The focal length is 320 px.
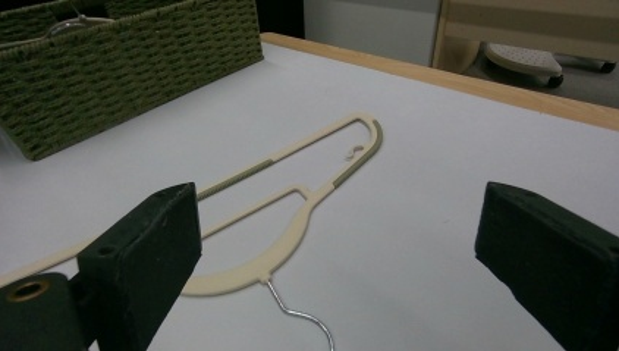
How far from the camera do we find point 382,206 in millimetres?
281

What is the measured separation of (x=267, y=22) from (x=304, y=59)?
110.0 centimetres

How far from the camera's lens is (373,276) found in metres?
0.230

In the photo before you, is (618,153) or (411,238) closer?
(411,238)

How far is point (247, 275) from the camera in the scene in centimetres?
23.8

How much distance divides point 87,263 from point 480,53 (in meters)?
2.271

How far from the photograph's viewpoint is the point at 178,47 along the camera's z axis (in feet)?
1.476

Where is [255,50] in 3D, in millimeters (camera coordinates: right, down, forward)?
(-92, -216, 550)

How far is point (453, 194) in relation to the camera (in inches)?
11.20

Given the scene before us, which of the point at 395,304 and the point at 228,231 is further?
the point at 228,231

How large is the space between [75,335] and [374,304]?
0.193 m

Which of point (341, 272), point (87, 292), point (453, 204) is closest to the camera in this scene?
point (87, 292)

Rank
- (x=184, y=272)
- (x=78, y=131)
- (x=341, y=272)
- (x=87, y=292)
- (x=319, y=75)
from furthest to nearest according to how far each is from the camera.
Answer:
(x=319, y=75)
(x=78, y=131)
(x=341, y=272)
(x=184, y=272)
(x=87, y=292)

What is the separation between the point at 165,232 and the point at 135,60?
1.395ft

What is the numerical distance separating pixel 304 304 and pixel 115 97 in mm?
371

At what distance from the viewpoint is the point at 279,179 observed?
1.051 ft

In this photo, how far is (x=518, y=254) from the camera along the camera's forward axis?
8.1cm

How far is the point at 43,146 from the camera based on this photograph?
14.97 inches

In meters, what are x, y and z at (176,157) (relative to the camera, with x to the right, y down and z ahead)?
(-0.152, -0.020, 0.365)

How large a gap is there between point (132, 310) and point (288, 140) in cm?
31.6

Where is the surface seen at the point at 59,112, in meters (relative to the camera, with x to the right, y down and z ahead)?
(-0.299, -0.075, 0.378)

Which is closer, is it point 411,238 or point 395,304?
point 395,304

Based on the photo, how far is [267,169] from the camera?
334 mm
